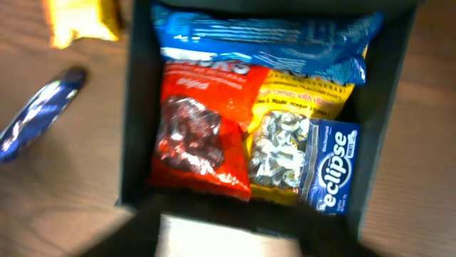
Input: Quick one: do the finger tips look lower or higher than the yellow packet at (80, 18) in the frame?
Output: lower
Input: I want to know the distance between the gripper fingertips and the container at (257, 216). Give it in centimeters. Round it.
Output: roughly 12 centimeters
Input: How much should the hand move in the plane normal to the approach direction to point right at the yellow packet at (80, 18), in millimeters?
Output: left 142 millimeters, then up 75 millimeters
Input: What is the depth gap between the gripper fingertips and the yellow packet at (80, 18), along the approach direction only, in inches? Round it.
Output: roughly 7 inches
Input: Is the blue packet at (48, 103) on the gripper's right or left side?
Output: left
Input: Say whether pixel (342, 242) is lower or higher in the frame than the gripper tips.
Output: lower
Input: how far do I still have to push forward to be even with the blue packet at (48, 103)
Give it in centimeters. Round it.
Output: roughly 16 centimeters
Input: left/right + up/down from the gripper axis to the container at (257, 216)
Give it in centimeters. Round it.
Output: right 3 centimeters, then down 8 centimeters
